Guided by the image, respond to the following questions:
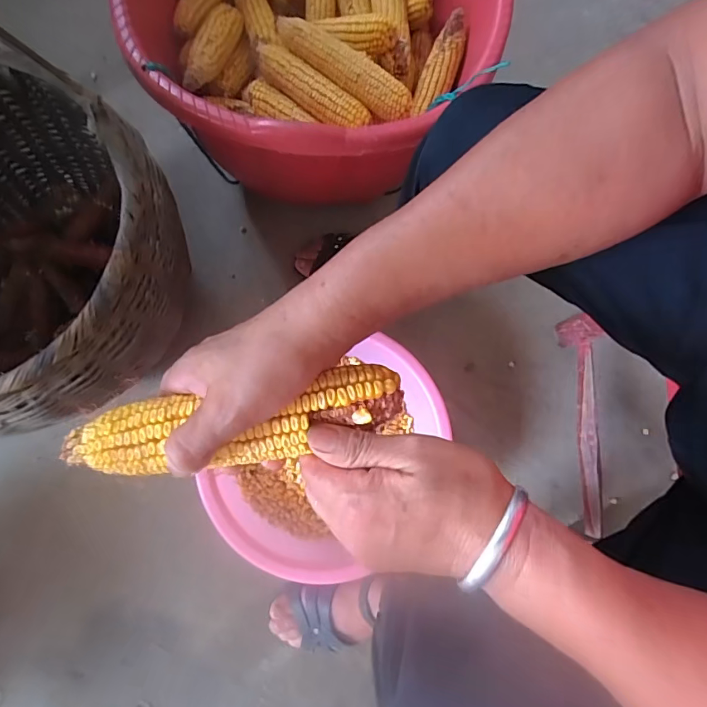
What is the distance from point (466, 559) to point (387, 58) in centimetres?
63.6

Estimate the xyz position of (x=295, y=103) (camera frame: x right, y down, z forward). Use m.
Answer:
(-0.077, -0.332, 0.575)

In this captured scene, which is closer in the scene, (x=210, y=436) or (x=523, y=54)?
(x=210, y=436)

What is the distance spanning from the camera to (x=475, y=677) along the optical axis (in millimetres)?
287

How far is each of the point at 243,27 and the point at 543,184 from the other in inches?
23.93

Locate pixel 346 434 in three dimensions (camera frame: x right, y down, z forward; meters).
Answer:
(-0.004, 0.045, 0.253)

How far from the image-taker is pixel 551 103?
0.728 ft

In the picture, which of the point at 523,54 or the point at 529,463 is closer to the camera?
the point at 529,463

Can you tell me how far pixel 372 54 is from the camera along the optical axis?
59.9 centimetres

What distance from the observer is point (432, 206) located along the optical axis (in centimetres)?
22.7

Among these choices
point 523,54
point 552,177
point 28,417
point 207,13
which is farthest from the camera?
point 523,54

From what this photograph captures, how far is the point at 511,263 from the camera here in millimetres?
238

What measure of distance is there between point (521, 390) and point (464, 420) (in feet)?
0.37

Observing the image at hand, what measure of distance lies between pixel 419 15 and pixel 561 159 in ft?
1.98

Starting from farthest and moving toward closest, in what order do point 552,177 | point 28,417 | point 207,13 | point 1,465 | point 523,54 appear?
point 523,54, point 1,465, point 207,13, point 28,417, point 552,177

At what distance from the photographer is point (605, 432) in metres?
0.75

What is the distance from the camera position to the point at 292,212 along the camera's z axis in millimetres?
780

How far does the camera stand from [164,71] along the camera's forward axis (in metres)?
0.47

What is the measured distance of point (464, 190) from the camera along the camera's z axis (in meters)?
0.23

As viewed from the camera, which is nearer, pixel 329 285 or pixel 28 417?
pixel 329 285

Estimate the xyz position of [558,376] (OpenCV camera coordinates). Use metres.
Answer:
(0.345, 0.038, 0.755)

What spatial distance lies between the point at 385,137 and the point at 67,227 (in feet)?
1.53

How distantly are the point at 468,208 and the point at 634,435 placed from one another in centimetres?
69.2
